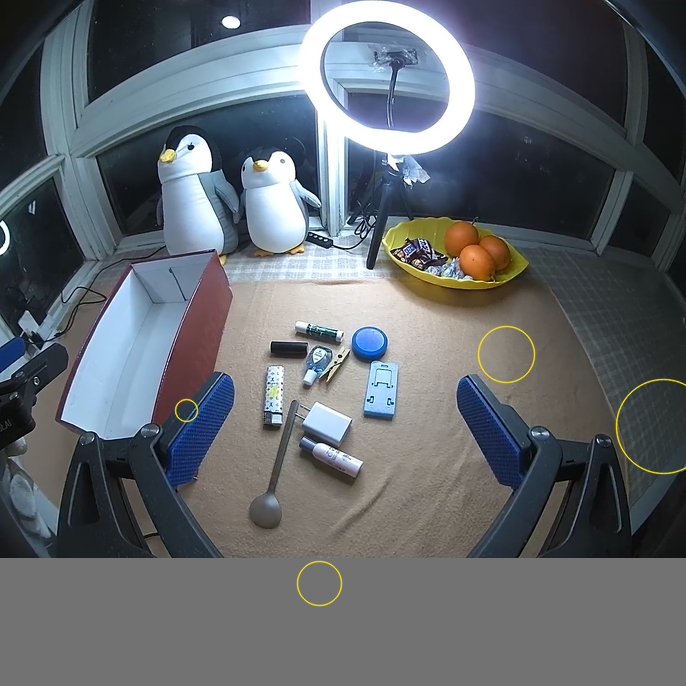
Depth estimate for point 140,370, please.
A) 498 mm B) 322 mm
B
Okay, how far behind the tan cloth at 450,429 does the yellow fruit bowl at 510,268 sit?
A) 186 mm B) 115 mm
A
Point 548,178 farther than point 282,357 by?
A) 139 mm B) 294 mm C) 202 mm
A
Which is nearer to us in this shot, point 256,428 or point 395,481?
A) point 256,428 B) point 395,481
B
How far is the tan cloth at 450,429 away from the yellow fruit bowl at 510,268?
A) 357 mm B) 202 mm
A
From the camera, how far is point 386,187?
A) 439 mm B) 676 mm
A
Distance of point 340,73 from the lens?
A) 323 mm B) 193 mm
A
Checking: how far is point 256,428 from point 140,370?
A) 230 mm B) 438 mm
A
